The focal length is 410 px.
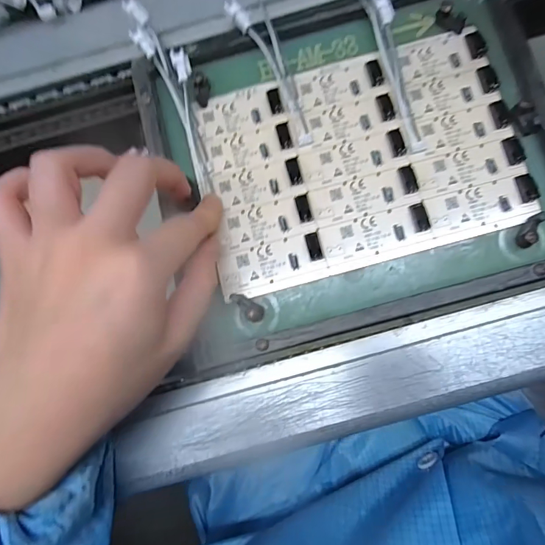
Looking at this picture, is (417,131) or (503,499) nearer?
(417,131)

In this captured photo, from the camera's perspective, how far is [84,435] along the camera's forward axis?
0.186 metres

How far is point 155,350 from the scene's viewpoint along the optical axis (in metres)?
0.195

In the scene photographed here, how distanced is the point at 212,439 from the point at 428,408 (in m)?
0.119

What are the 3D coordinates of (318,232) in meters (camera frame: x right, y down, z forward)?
(0.028, -0.025, 0.247)

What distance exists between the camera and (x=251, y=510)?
414 millimetres

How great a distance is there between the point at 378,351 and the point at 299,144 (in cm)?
13.3

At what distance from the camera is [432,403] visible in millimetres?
217

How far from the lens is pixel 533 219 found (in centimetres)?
22.0

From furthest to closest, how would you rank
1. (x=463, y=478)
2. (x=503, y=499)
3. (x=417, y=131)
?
1. (x=463, y=478)
2. (x=503, y=499)
3. (x=417, y=131)

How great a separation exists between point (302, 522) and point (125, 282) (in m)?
0.269

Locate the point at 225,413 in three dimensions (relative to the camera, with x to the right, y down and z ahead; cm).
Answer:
(-2.5, 7.7, 23.6)

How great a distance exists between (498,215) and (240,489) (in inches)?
13.95

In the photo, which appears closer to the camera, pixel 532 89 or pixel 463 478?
pixel 532 89

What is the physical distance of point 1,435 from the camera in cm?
18.3

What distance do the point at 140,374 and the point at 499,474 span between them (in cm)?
28.3

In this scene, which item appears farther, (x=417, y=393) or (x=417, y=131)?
(x=417, y=131)

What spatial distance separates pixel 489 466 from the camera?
316 mm

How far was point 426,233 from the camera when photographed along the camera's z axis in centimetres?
23.5

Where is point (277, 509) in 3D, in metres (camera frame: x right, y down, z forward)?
(0.007, 0.227, 0.408)

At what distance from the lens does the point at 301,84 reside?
0.258m

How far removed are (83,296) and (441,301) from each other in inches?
6.89

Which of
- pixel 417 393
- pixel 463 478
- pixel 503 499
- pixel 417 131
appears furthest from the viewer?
pixel 463 478
